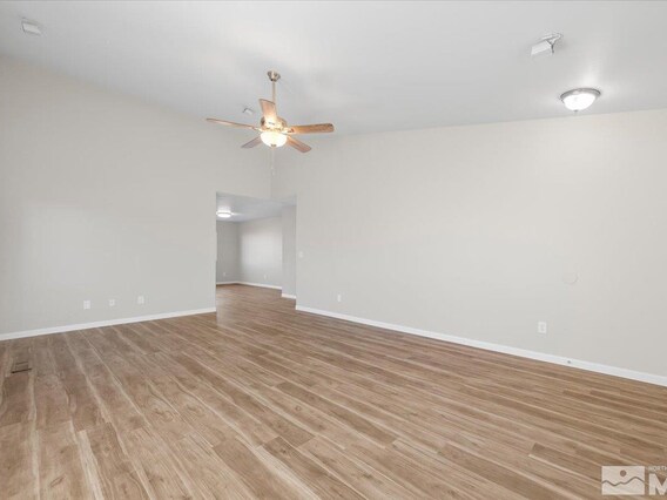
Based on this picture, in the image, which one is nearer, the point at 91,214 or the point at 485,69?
the point at 485,69

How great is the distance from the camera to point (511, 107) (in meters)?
3.39

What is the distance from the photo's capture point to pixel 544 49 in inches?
92.6

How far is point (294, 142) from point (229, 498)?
3288mm

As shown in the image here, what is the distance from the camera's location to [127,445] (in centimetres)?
203

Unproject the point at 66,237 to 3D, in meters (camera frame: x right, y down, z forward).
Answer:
(-3.77, -0.18, 4.74)

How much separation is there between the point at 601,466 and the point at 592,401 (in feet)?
3.16

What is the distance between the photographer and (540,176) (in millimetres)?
3526

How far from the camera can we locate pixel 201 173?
235 inches

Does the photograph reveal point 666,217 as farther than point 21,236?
No

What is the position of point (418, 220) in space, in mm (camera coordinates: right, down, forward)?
(1229, -432, 4577)

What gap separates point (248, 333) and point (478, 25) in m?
4.30

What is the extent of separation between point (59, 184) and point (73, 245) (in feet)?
2.84

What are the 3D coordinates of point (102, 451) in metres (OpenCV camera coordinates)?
(-1.36, 1.19, 1.97)

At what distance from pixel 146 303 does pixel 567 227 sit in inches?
239

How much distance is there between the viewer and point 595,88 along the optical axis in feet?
9.13

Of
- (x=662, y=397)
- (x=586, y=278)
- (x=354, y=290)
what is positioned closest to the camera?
(x=662, y=397)

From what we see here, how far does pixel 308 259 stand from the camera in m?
6.17

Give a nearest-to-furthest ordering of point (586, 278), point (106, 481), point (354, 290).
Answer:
1. point (106, 481)
2. point (586, 278)
3. point (354, 290)

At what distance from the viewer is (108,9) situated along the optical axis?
2803mm

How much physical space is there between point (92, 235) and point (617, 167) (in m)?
6.69

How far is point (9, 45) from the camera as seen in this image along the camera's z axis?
3781mm

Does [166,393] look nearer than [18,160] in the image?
Yes
